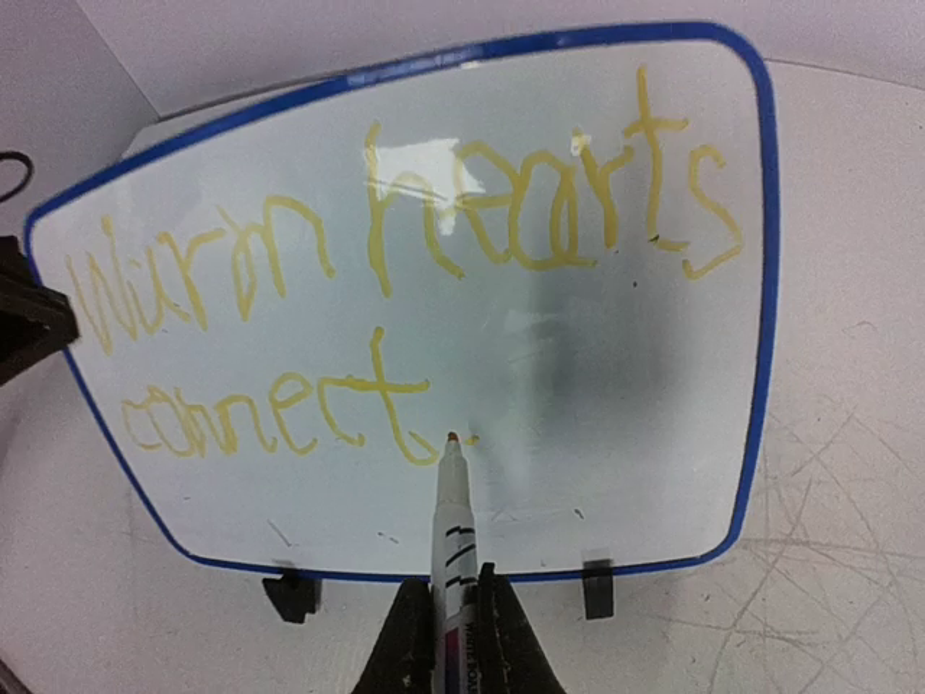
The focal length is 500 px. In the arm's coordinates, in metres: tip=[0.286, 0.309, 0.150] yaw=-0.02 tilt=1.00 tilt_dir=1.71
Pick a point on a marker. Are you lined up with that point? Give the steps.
Marker: pixel (451, 506)
Where the gripper would land, going straight down: (463, 595)
Offset right in the image ≈ -0.003 m
Offset up in the image ≈ 0.021 m
Image right, in the arm's axes = (cos(yaw), sin(yaw)) = (cos(-0.02), sin(-0.02)) = (1.000, -0.020)
Image up, in the arm's axes = (-sin(yaw), cos(yaw)) = (0.020, 1.000)
Move = offset right × image right + offset up × image up = -0.003 × (1.000, -0.020) + 0.021 × (0.020, 1.000) = (-0.003, 0.021) m
Target = tip + move = (0.286, 0.309) + (-0.003, 0.021) = (0.283, 0.330) m
Distance to move = √((-0.003)² + 0.021²) = 0.021 m
Lined up (within 0.02 m)? 0.021 ≥ 0.02, so no
